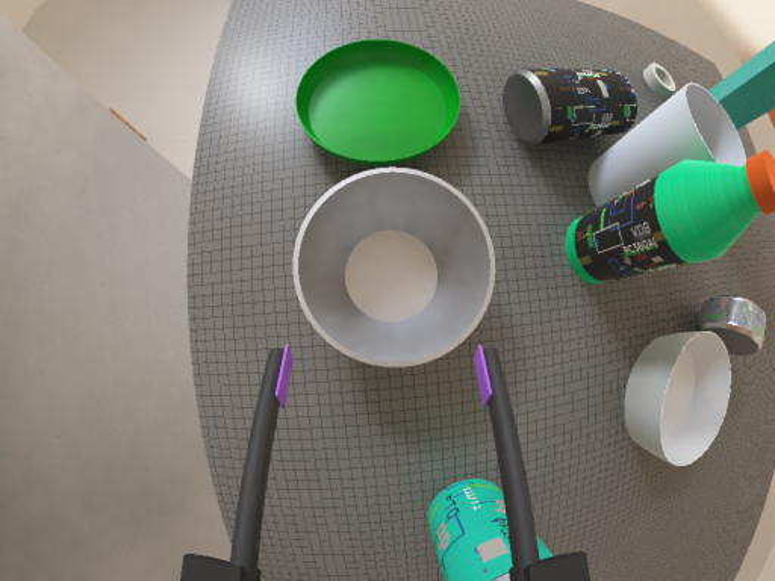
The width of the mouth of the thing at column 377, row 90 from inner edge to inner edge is 132 millimetres.
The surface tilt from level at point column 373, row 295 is 0 deg.
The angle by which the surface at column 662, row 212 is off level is 90 deg.
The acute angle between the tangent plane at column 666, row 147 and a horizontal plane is 89 deg.
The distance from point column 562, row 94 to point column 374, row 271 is 202 millimetres.
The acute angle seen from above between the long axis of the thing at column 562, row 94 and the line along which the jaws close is 18 deg.
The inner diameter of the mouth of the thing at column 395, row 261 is 113 millimetres.
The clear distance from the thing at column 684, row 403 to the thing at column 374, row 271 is 176 millimetres.
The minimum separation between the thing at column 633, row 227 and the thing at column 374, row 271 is 91 millimetres.
